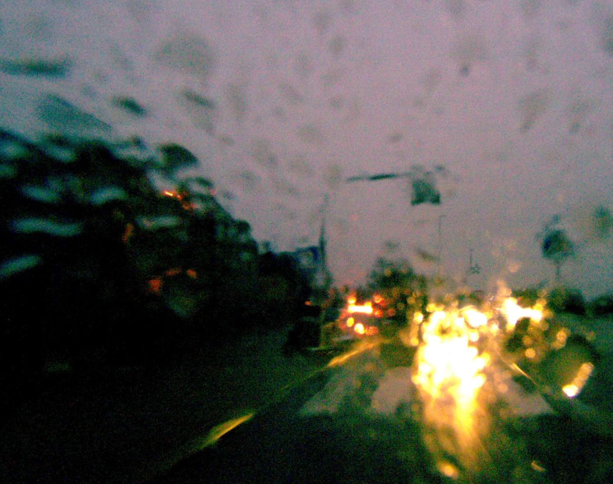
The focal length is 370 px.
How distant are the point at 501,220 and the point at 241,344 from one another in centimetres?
1113

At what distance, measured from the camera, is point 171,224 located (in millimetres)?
25025

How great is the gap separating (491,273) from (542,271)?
4.21 feet

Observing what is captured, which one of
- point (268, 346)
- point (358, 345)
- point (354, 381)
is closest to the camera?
point (354, 381)

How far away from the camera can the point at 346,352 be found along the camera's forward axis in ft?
38.5

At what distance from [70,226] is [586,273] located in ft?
77.8

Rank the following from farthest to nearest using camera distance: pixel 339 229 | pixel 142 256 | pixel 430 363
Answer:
pixel 142 256 → pixel 339 229 → pixel 430 363

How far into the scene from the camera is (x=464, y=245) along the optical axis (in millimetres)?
40675

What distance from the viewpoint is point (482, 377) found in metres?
7.20

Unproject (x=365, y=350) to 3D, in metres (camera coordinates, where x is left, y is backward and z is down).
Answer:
(-2.15, -12.88, 3.90)

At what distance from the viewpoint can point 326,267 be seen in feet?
39.7

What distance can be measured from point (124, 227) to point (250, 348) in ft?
42.4

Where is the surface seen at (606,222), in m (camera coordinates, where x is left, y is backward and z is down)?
(-7.43, -8.22, -0.57)

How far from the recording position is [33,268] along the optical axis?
865 inches

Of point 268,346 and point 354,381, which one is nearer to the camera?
point 354,381

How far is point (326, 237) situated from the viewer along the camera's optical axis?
39.8 feet

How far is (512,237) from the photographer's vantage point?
30.2ft

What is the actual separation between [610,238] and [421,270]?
37.8 m

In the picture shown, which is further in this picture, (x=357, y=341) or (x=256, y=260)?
(x=256, y=260)

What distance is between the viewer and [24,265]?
72.0 feet

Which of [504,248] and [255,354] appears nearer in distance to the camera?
[504,248]

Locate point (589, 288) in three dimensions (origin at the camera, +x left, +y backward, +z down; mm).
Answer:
(-7066, -8098, 1072)

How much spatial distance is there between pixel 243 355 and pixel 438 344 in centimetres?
1075
